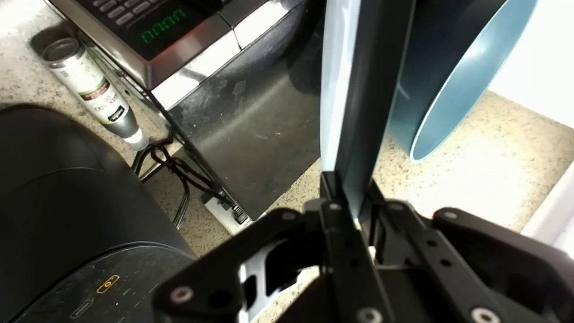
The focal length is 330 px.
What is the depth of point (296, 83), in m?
0.399
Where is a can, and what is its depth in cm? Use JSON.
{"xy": [66, 57], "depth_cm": 42.5}
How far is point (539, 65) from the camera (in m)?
0.575
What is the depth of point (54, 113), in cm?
47.5
